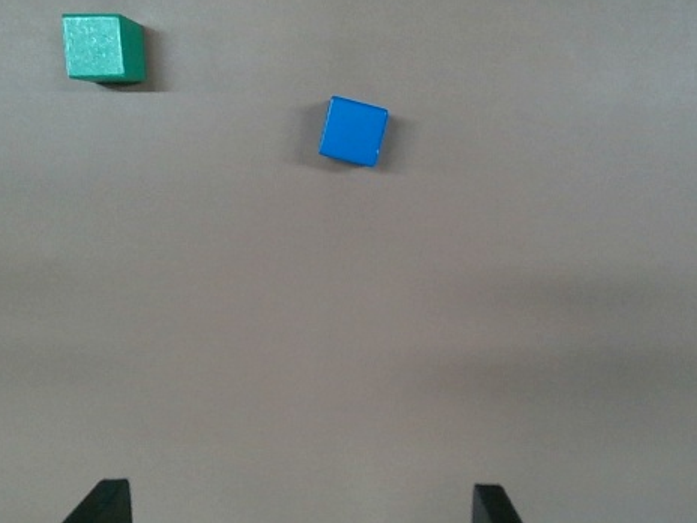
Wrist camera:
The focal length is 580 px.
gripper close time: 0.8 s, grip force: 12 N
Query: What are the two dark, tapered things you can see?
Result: Your gripper's fingers
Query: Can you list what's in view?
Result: Green cube, blue cube, grey surface, two gripper fingers
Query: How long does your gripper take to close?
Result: 0.8 s
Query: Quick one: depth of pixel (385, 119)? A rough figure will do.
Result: 50 cm
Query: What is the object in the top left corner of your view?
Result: A green cube
